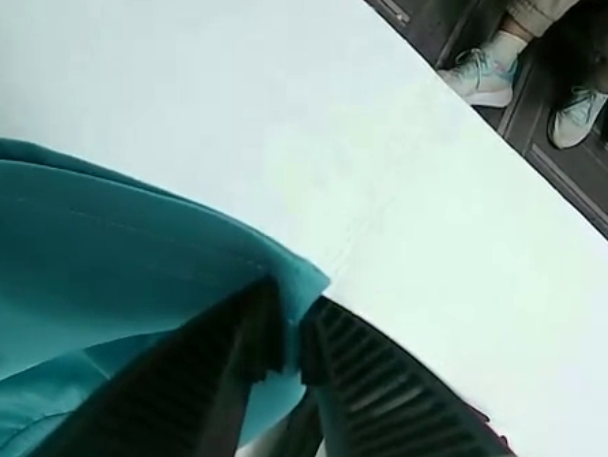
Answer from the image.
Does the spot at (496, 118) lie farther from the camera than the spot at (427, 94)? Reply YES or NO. YES
